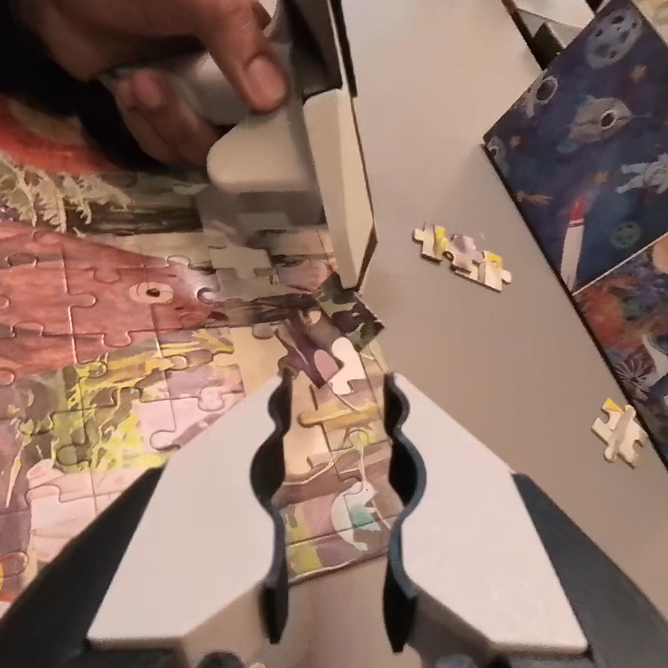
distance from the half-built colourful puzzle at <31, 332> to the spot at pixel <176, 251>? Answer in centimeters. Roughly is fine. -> 7 cm
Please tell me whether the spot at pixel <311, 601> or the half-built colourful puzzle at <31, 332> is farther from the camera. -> the half-built colourful puzzle at <31, 332>
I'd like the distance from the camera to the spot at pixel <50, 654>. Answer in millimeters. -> 55 mm
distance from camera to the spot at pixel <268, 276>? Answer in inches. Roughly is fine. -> 10 in
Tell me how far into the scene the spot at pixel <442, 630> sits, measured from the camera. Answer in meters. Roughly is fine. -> 0.06 m
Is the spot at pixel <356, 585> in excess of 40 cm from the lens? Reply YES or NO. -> NO
